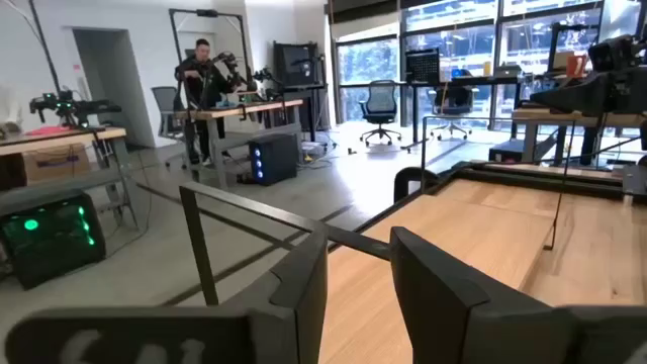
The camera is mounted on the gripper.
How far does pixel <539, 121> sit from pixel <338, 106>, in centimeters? 401.6cm
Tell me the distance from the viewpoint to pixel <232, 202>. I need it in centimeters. 21.5cm
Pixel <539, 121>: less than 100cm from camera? no
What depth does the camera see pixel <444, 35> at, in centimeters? 439.5cm
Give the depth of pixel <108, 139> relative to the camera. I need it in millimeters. 2435mm
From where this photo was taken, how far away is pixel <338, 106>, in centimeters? 550.7cm
